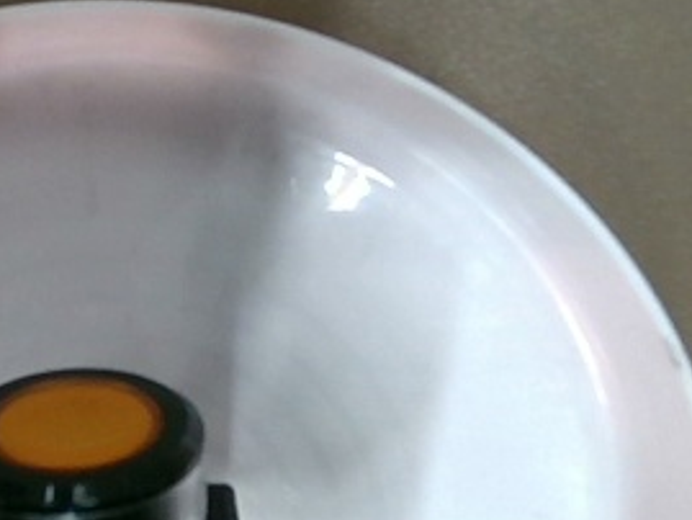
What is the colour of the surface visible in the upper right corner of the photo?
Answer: The surface is a greyish brown.
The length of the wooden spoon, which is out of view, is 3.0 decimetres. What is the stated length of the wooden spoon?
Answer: 3.0 decimetres
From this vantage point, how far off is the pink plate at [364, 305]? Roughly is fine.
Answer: 16 cm.
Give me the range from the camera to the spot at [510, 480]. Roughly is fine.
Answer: 17 cm.
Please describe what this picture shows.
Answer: The picture shows part of a pale, glossy, round plate-like object on a brownish surface, with a dark-rimmed cylindrical object topped by an orange disc at the lower left.
